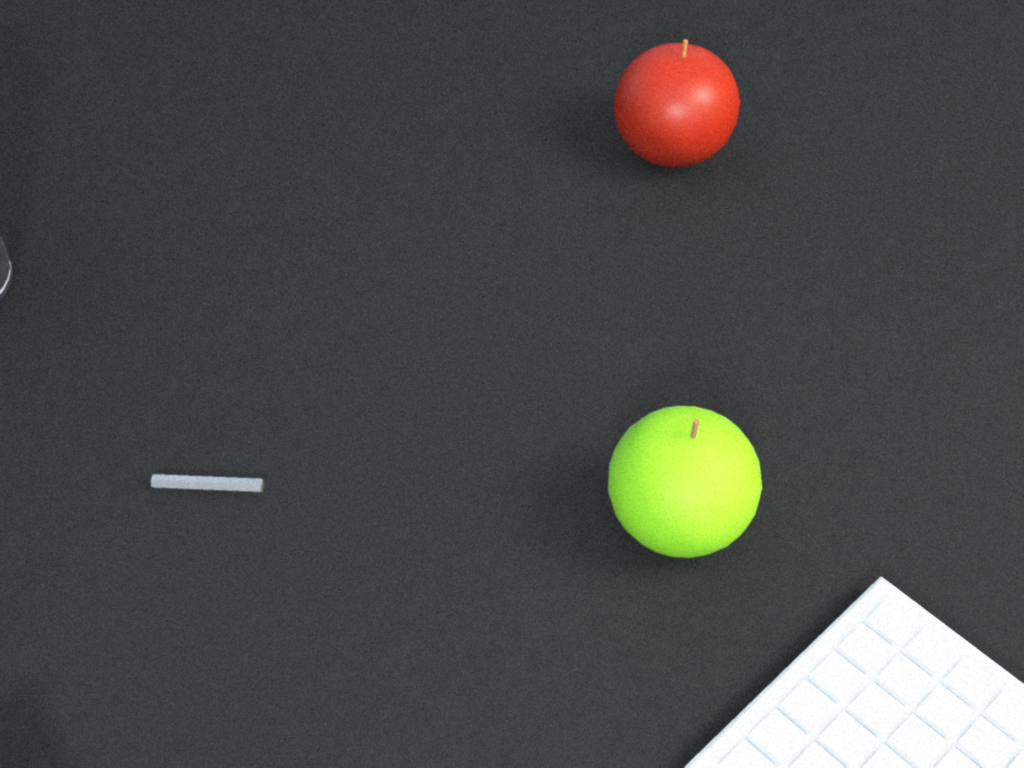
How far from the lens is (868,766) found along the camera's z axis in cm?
48.1

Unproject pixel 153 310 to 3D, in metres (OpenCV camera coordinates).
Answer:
(-0.187, -0.038, 0.659)

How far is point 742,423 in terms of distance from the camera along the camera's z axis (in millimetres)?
617

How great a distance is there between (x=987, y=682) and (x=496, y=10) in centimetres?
55.0

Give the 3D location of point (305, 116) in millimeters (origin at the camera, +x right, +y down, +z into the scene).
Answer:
(-126, -164, 774)

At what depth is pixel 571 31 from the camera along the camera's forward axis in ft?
2.77

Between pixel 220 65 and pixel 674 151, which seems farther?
pixel 220 65

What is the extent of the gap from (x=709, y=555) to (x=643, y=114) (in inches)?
10.59

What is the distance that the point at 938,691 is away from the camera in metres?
0.50

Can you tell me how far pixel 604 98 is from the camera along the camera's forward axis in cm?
79.4

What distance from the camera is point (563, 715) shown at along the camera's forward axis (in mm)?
511

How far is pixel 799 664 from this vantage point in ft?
1.68

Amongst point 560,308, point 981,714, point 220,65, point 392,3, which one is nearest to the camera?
point 981,714

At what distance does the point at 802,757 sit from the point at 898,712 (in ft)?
0.15

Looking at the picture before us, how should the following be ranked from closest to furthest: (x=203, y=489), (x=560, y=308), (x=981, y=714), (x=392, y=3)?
1. (x=981, y=714)
2. (x=203, y=489)
3. (x=560, y=308)
4. (x=392, y=3)

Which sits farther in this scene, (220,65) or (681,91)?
(220,65)

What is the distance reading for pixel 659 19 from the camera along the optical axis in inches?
33.68

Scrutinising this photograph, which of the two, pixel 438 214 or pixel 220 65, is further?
pixel 220 65

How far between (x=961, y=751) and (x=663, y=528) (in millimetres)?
143

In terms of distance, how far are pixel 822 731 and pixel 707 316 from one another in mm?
243

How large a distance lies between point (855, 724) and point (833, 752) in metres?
0.01

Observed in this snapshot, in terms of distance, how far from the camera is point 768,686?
508mm

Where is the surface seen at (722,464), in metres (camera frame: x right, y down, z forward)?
(0.087, 0.033, 0.525)
